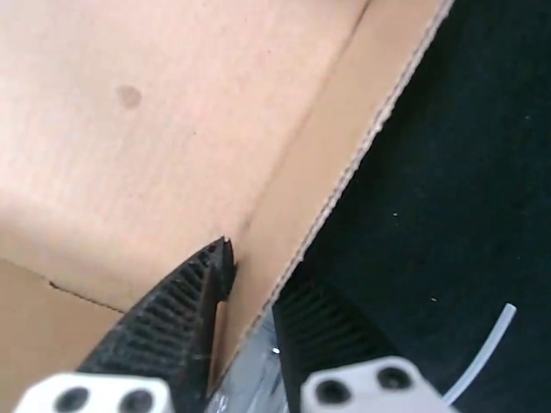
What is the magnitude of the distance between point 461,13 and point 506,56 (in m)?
0.02

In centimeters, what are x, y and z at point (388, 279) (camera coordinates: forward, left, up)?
(14.7, -4.2, -2.7)

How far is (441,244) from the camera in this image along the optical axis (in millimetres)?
143

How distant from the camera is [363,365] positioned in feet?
0.27

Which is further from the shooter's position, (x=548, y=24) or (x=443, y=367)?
(x=443, y=367)

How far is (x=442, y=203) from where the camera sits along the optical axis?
0.14 metres

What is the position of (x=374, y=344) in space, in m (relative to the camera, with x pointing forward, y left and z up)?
(0.089, -0.022, -0.031)

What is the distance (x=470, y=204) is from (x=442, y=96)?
3.9 centimetres

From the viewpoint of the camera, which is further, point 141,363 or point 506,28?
point 506,28

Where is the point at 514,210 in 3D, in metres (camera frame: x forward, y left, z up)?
(0.140, -0.084, -0.001)

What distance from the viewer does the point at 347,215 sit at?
13.8cm

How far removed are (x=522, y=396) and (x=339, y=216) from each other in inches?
4.58

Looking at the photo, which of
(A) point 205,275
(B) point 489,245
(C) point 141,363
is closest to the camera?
(C) point 141,363

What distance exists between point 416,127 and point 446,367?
9.9 cm

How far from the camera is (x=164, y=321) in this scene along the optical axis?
0.311 ft

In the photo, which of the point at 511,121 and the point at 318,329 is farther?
the point at 511,121

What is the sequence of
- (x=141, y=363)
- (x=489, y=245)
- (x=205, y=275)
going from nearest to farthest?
1. (x=141, y=363)
2. (x=205, y=275)
3. (x=489, y=245)

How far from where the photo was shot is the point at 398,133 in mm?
129

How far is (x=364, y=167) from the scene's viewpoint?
0.13 metres

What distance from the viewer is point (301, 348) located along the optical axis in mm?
90

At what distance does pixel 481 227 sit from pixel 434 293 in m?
0.03

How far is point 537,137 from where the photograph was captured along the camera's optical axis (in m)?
0.13

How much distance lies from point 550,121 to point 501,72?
0.081 ft
